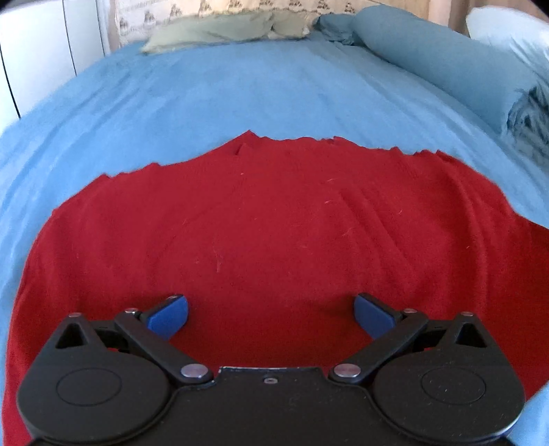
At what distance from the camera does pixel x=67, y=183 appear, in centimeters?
22.7 cm
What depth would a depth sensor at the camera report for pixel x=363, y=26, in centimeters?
77.6 cm
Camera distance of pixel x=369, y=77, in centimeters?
48.5 cm
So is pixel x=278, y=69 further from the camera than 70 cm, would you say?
no
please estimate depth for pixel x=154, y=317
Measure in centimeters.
9.7 cm
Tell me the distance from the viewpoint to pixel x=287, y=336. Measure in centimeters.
12.7 cm
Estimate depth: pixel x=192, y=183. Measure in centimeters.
21.3 cm
